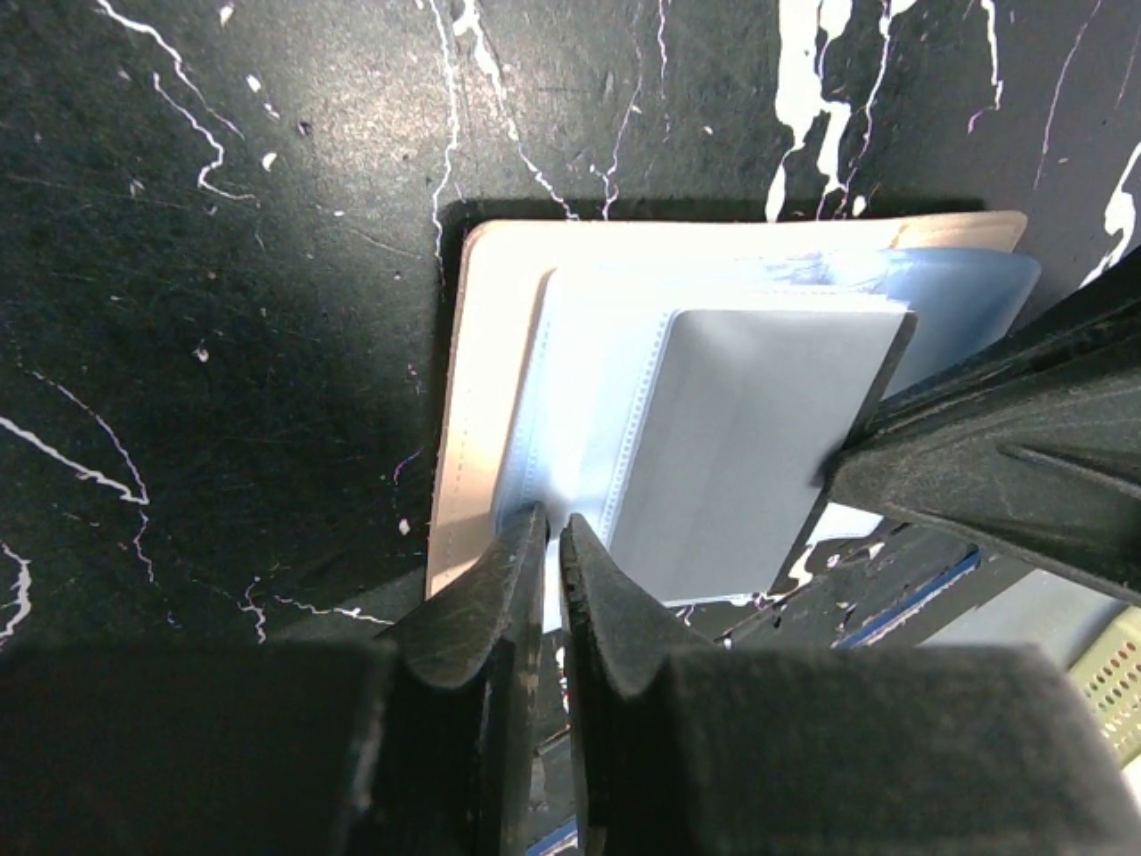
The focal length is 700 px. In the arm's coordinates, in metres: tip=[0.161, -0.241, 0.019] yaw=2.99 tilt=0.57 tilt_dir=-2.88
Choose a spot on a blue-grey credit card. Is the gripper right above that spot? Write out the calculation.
Blue-grey credit card: pixel (758, 446)
Where the gripper would land: (534, 503)
Error right in the picture ~ 0.050 m
Error up in the picture ~ 0.007 m
Picture right, in the arm's axes = (cos(yaw), sin(yaw)) = (cos(2.99), sin(2.99)) = (-0.989, 0.151)
Picture up, in the arm's axes = (-sin(yaw), cos(yaw)) = (-0.151, -0.989)
Move = error right * picture right + error up * picture up = 0.050 * (-0.989, 0.151) + 0.007 * (-0.151, -0.989) = (-0.051, 0.001) m
New position = tip + move = (0.161, -0.241) + (-0.051, 0.001) = (0.110, -0.240) m
Distance to move = sqrt((-0.051)**2 + 0.001**2) = 0.051 m
Lined up (within 0.02 m)? 0.051 >= 0.02, so no
